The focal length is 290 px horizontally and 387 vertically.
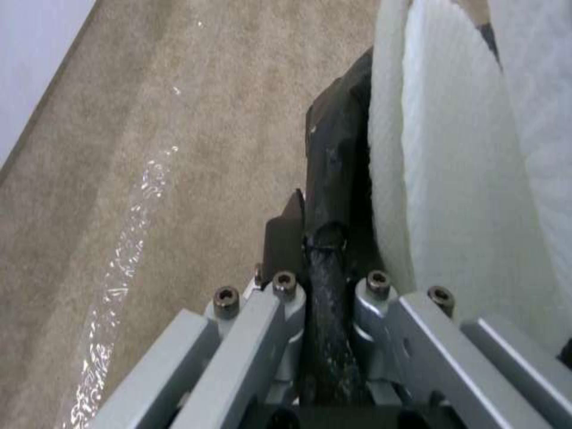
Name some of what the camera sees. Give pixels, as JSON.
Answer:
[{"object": "slipper", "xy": [459, 179]}]

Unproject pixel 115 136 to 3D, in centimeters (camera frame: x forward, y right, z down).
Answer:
(53.7, -31.4, -10.7)

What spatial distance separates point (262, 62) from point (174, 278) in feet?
1.333

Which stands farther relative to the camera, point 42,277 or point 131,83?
point 131,83

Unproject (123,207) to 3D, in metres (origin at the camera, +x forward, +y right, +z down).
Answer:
(0.496, -0.277, -0.008)

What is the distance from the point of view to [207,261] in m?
0.493

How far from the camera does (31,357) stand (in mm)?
403

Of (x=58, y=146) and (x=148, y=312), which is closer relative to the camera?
(x=148, y=312)

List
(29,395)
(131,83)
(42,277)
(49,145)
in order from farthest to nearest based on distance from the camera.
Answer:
(131,83), (49,145), (42,277), (29,395)

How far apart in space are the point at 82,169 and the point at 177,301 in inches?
9.76

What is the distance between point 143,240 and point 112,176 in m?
0.111

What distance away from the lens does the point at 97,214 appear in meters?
0.484

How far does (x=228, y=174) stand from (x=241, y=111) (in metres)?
0.119

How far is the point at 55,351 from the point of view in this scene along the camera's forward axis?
411mm

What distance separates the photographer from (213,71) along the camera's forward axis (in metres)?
0.628

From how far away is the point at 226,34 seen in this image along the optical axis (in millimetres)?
670

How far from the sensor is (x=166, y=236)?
1.619 feet

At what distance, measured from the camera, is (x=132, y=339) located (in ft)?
1.420
